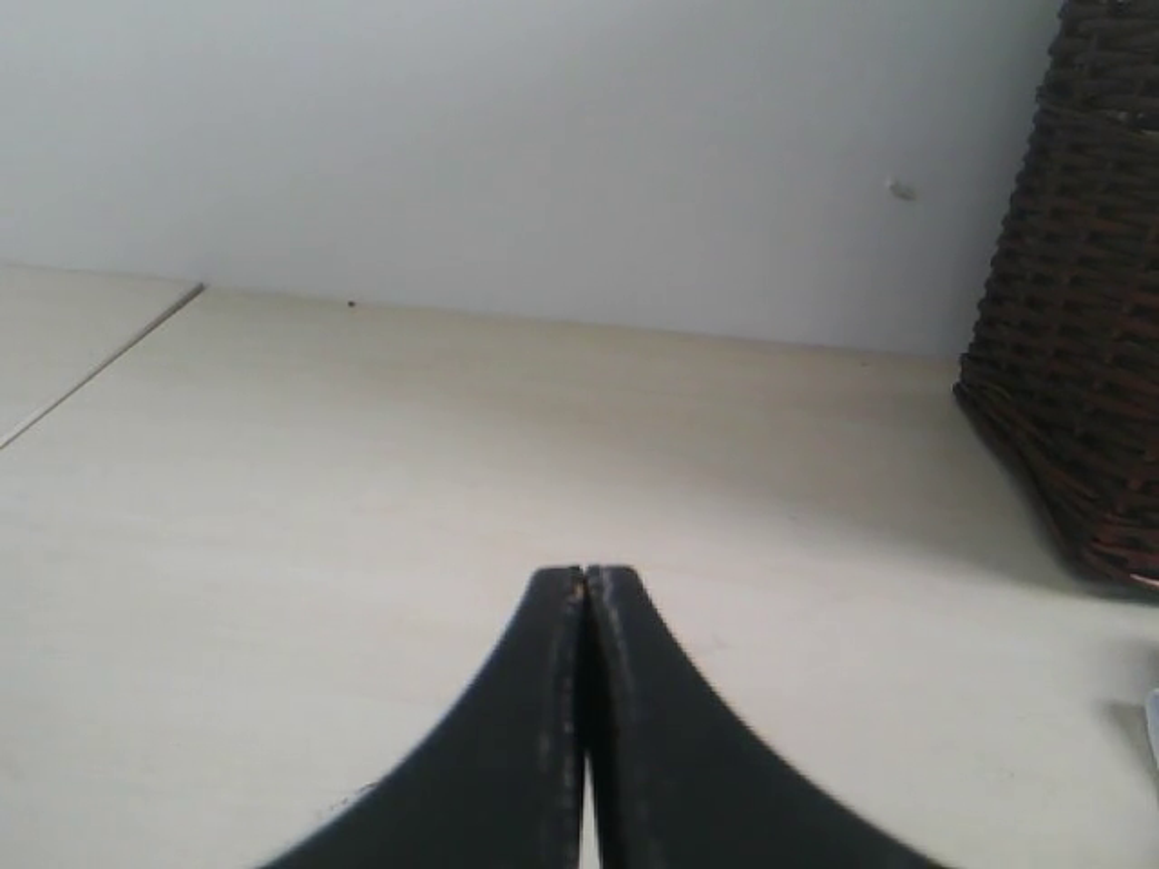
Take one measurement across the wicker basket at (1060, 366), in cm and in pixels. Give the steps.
True span ~ 28.5 cm
Edge pixels: (1057, 37), (1057, 538)
Span in the image = 538 - 37 = 501 px
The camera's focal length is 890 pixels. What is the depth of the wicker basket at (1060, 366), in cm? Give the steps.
Distance from the camera = focal length * true span / span in the image = 890 * 28.5 / 501 = 50.6 cm
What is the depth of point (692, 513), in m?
0.492
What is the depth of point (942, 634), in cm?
41.8
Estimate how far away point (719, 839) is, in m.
0.061
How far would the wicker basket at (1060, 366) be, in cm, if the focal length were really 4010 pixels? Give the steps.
Distance from the camera = focal length * true span / span in the image = 4010 * 28.5 / 501 = 228.1 cm
